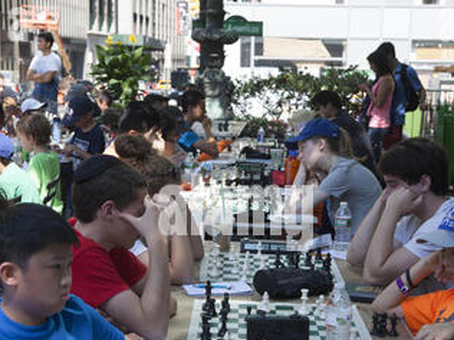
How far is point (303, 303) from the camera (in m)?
3.12
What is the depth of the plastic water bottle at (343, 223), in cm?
466.0
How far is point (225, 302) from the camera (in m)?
2.96
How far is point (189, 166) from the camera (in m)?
7.04
